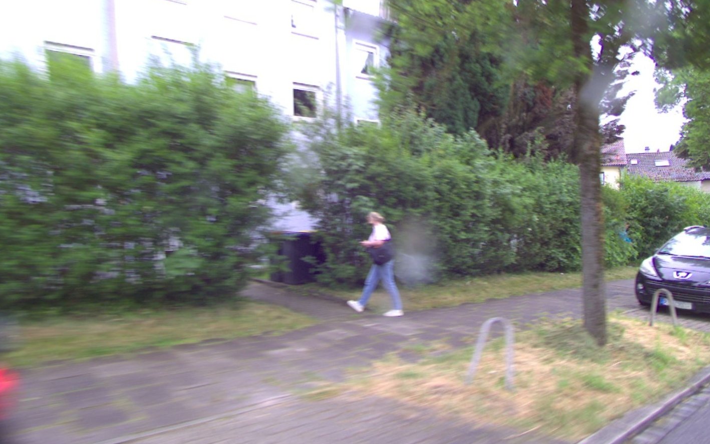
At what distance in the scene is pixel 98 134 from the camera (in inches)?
234

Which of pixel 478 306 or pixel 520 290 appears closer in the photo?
pixel 478 306

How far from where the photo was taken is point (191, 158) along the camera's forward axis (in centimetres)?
666

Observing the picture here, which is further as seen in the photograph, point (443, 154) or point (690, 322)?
point (443, 154)

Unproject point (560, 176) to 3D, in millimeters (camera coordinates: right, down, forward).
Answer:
(20383, -4308, 49777)

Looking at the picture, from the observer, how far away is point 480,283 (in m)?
10.7

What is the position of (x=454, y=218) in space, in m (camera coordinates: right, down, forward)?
(2.09, -0.07, 10.44)

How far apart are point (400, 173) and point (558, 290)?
467 cm

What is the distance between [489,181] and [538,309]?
139 inches

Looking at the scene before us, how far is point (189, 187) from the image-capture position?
6811 millimetres

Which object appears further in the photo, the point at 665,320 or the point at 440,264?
the point at 440,264

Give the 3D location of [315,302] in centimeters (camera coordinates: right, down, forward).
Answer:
(-69, 135, 863)

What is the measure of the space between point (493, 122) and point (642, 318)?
337 inches

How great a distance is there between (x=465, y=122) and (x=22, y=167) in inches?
372

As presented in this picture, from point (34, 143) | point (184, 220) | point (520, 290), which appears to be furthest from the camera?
point (520, 290)

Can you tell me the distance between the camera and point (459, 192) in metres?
10.2

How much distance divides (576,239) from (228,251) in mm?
10391

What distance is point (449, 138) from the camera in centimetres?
1056

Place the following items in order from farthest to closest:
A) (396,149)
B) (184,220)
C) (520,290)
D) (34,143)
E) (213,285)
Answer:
(520,290)
(396,149)
(213,285)
(184,220)
(34,143)

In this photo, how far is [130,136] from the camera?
6112mm

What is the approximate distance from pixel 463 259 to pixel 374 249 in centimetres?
421

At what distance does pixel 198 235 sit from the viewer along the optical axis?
682 cm

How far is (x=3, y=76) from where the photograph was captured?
5.66 m
